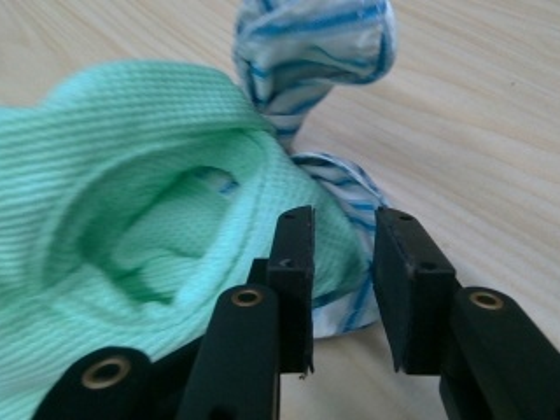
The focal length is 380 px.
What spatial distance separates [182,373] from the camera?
65mm

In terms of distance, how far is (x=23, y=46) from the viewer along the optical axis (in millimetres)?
221

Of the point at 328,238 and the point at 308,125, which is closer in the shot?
the point at 328,238

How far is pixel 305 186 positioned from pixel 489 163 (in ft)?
0.275

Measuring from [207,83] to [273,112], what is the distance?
0.077ft

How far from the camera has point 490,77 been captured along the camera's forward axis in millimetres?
168

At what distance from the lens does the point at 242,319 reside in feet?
0.210

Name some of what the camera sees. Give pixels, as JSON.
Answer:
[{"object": "blue-striped cloth", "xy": [312, 53]}]

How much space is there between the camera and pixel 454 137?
15.6 centimetres

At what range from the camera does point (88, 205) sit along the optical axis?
126 mm

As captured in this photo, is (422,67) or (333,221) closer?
(333,221)

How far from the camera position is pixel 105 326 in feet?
0.353

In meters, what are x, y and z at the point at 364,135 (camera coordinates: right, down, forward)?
(0.037, -0.032, 0.162)

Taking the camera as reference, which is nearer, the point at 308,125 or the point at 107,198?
the point at 107,198

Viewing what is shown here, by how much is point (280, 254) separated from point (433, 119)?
118 mm

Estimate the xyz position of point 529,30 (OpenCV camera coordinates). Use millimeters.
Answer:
(123, -89, 179)

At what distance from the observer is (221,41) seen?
0.202 m

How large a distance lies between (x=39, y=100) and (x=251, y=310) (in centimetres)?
18.9
